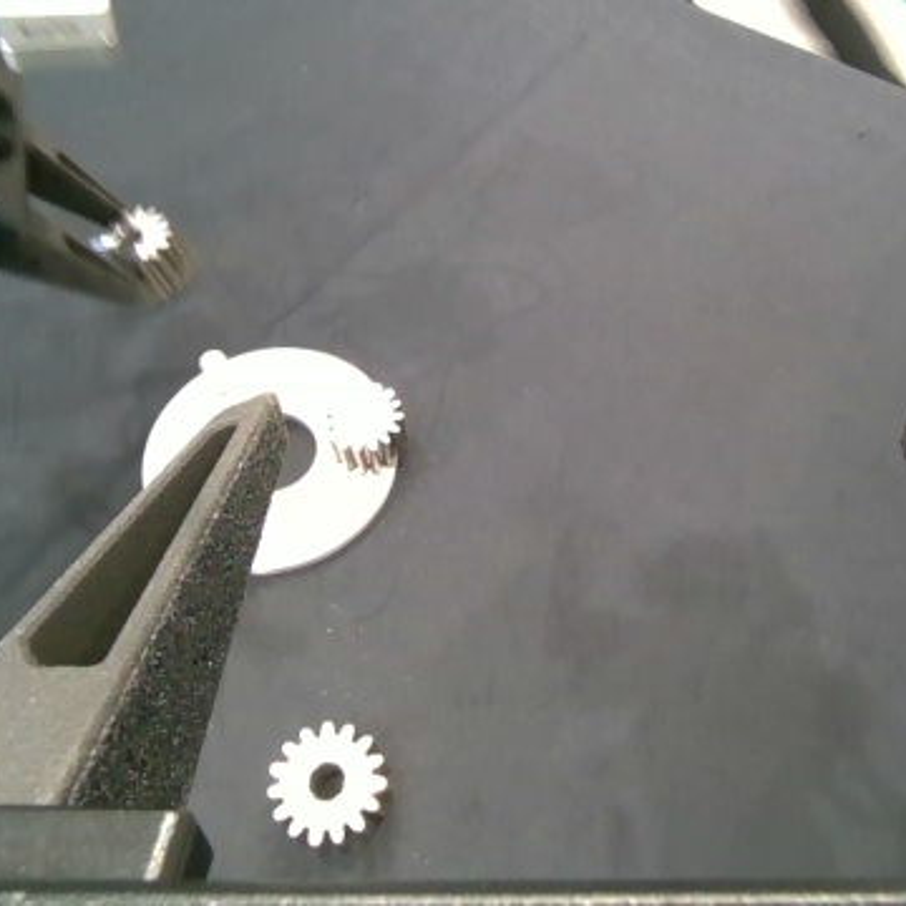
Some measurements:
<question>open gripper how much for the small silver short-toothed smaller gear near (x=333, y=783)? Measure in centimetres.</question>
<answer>5.2 centimetres</answer>
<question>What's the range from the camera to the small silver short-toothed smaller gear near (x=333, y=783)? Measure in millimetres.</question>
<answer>370 millimetres</answer>
